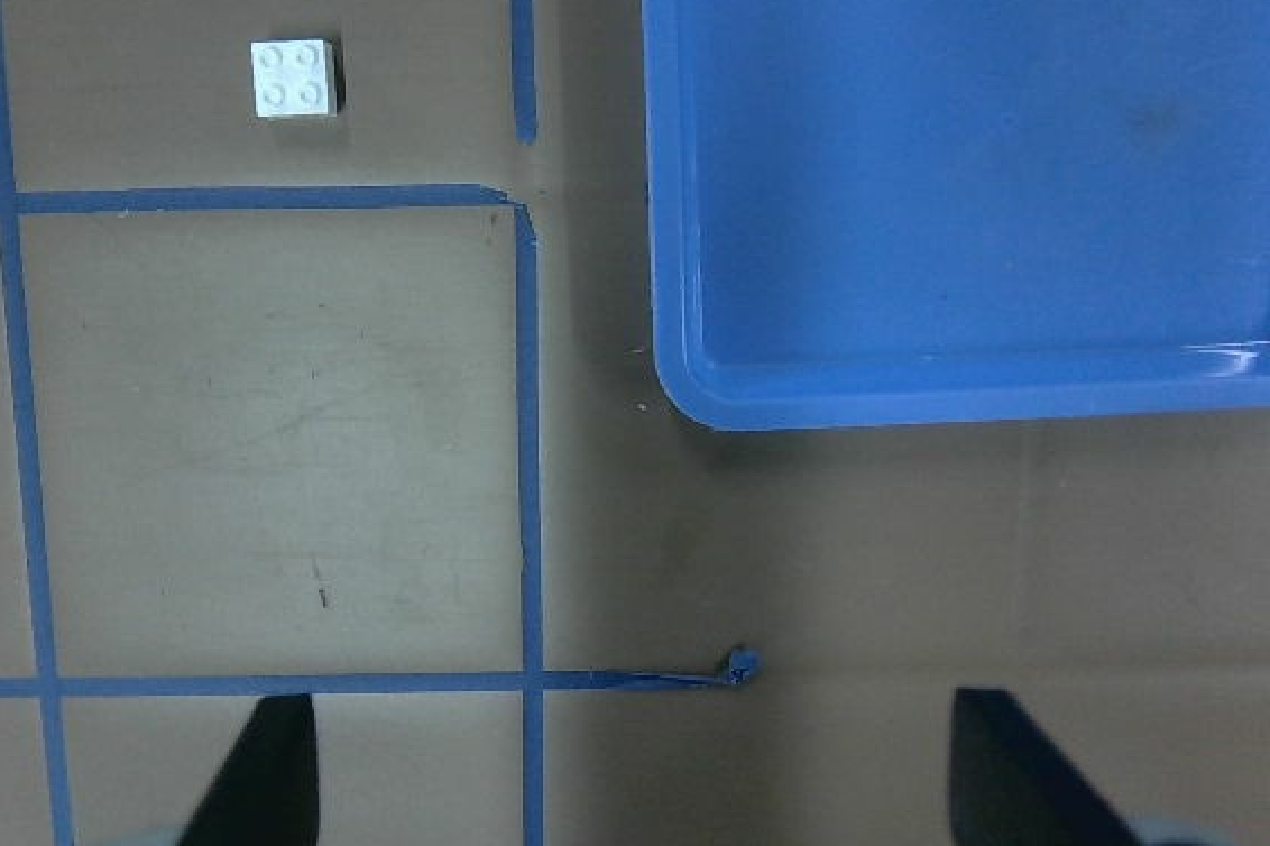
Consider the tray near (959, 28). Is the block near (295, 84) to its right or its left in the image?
left
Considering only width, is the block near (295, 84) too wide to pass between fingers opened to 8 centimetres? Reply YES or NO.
NO
